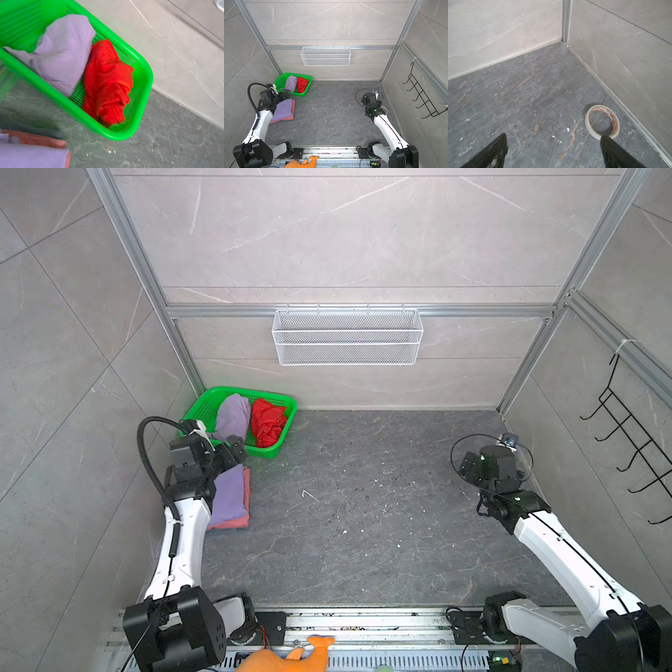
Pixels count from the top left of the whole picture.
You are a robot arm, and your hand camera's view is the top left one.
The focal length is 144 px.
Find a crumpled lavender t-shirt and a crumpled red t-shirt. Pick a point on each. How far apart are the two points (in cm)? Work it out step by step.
Crumpled lavender t-shirt: at (64, 50), depth ≈ 35.4 cm
Crumpled red t-shirt: at (106, 77), depth ≈ 33.2 cm
Gap across the image ≈ 12.2 cm
Depth gap = 35.4 − 33.2 = 2.2 cm
Straight-line distance = √(gap across the image² + depth gap²) = √(12.2² + 2.2²) = 12.4 cm
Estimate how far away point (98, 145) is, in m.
0.352
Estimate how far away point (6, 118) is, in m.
0.293
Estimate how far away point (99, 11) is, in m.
0.434
